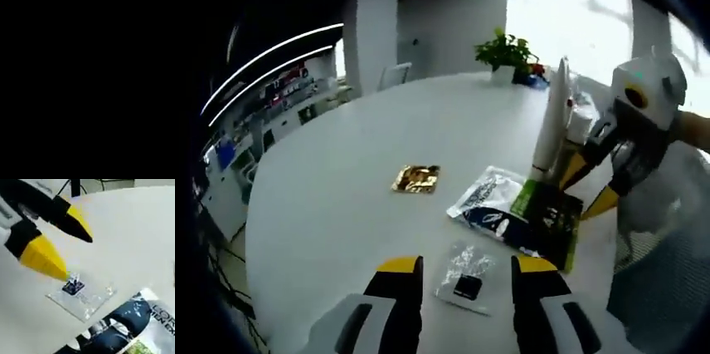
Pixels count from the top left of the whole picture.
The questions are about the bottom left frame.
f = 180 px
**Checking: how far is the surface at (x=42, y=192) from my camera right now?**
19.1 cm.

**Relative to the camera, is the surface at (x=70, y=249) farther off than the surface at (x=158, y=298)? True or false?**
True.

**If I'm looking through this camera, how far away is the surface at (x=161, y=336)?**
16.9 cm.

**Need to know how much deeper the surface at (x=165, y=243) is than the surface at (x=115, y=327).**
13.5 cm.

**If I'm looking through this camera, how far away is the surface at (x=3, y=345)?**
16.9 cm.

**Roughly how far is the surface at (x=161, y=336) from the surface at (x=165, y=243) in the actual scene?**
19.9 cm.

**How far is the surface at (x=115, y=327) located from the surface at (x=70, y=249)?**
15.4 cm.

